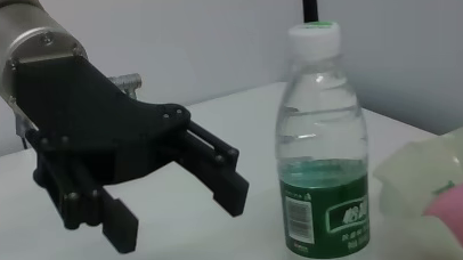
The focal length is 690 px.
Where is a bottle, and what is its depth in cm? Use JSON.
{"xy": [322, 126], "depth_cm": 42.9}
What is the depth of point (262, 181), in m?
0.66
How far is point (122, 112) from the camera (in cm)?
37.2
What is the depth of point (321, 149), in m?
0.43
